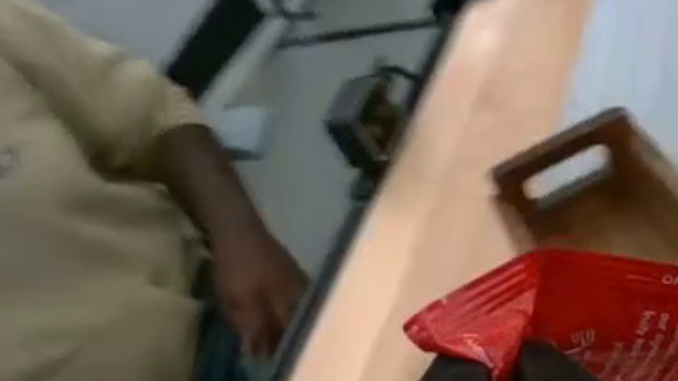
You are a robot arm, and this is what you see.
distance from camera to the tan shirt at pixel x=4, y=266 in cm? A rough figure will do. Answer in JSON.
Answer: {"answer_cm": 65}
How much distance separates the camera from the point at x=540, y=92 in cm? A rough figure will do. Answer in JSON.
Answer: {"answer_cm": 40}
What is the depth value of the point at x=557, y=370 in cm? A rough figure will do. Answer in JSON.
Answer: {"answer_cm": 8}
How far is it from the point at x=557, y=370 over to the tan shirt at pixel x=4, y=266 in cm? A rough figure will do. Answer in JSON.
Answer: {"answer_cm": 67}
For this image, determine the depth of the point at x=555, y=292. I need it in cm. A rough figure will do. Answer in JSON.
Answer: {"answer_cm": 10}
